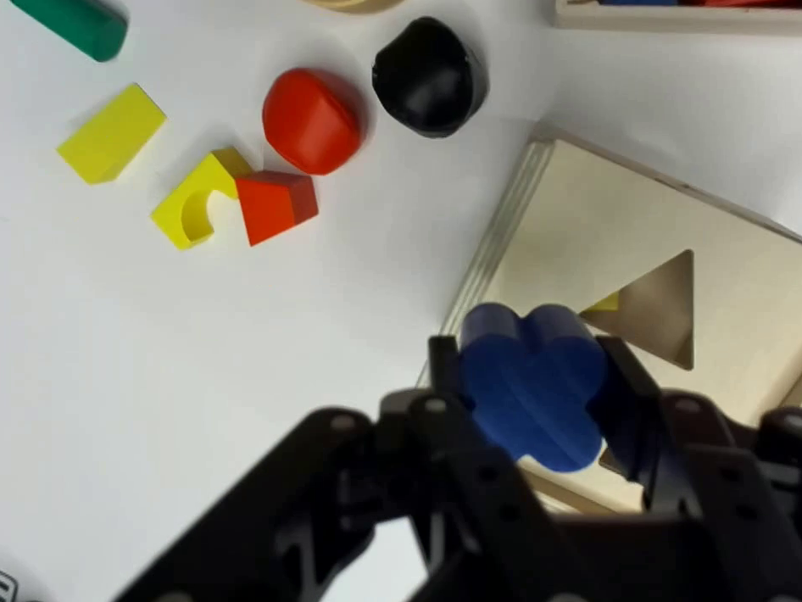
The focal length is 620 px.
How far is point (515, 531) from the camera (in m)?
0.08
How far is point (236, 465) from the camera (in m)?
0.47
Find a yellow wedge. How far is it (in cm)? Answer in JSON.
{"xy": [112, 130], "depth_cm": 39.0}
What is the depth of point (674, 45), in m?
0.33
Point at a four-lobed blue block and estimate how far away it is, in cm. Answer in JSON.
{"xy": [531, 398], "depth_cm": 15.5}
